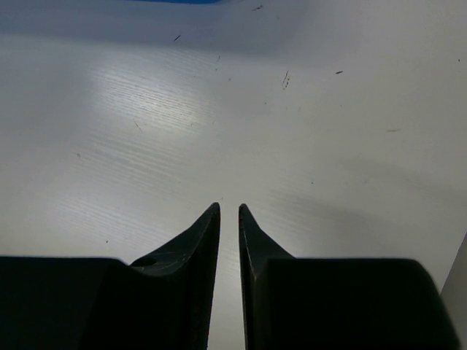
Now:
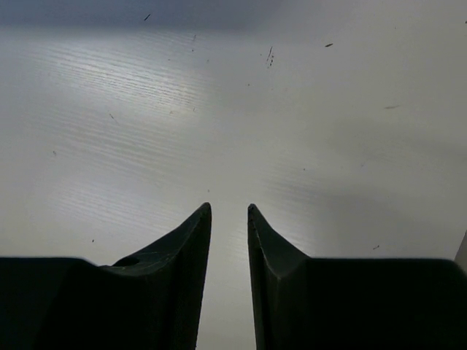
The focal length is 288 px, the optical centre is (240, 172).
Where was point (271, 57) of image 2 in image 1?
[287, 80]
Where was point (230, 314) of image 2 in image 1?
[234, 320]
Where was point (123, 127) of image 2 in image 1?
[146, 134]
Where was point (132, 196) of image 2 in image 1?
[149, 200]
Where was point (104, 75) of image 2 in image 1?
[133, 86]
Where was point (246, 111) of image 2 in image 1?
[261, 127]
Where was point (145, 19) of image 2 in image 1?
[175, 39]
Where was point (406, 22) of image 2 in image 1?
[407, 56]
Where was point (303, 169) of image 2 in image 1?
[311, 183]
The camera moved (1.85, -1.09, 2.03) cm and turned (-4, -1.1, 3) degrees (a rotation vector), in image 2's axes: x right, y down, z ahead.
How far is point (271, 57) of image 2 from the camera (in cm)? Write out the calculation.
In image 1: (287, 80)
Lens distortion: small
Without the rotation = (287, 80) rotated by (4, 1.1, -3) degrees = (288, 54)
Shift in x = 288 − 271 = 17 px
Pixels from centre = 288 − 240 = 48 px
Depth = (focal length × move right − pixels from centre × move ahead) ÷ shift = (288 × 1.85 − 48 × 2.03) ÷ 17 = (532.8 − 97.44) ÷ 17 = 435.36 ÷ 17 = 25.6 cm
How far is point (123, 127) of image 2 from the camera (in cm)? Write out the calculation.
In image 1: (146, 134)
Lens distortion: small
Without the rotation = (146, 134) rotated by (4, 1.1, -3) degrees = (149, 119)
Shift in x = 149 − 123 = 26 px
Pixels from centre = 149 − 240 = -91 px
Depth = (focal length × move right − pixels from centre × move ahead) ÷ shift = (288 × 1.85 − (-91) × 2.03) ÷ 26 = (532.8 − (-184.73)) ÷ 26 = 717.53 ÷ 26 = 27.6 cm
